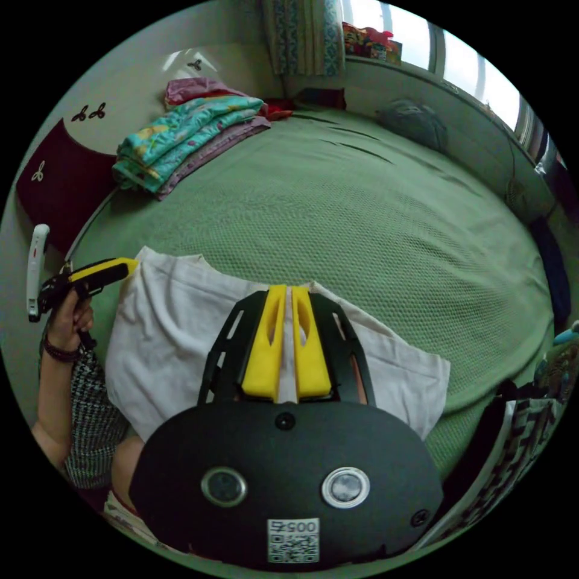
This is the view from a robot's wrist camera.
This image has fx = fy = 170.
(1) How far does the spot at pixel column 397, row 312 lie from the point of view of this shot?
Solution: around 0.196 metres
(2) Is the camera more than 0.1 metres away from the spot at pixel column 170, row 360?
Solution: yep
(3) How long would a straight line from the spot at pixel column 170, row 360 to the spot at pixel column 146, row 316 be?
Solution: around 0.086 metres
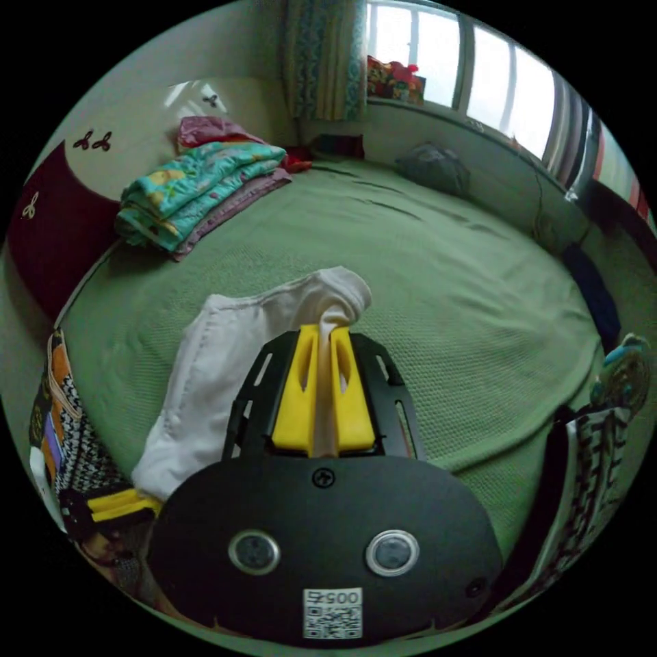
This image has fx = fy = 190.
(4) How far does the spot at pixel column 215, row 185 lie from the point of view of this shot?
Solution: around 0.369 metres
(5) Is the camera more than 0.2 metres away from the spot at pixel column 333, row 254?
Solution: yep
(6) How long would a straight line from the spot at pixel column 234, row 481 to the spot at pixel column 333, row 254 be?
Solution: around 0.371 metres
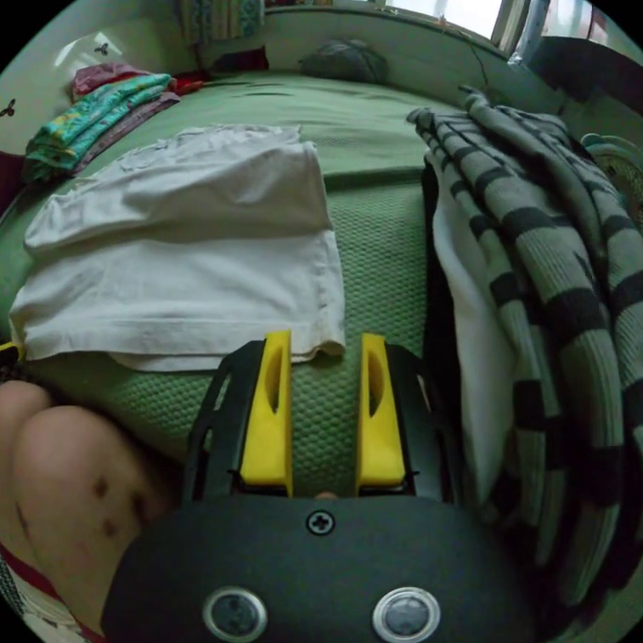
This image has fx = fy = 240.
(7) How far does the spot at pixel column 337, row 471 lie from the point of view of this shot?
Solution: around 0.148 metres
(8) Is the camera more than 0.1 metres away from the spot at pixel column 267, row 296?
Solution: yep
(9) How long would a straight line from the spot at pixel column 323, row 464 to the spot at pixel column 197, row 533 be?
Solution: around 0.128 metres
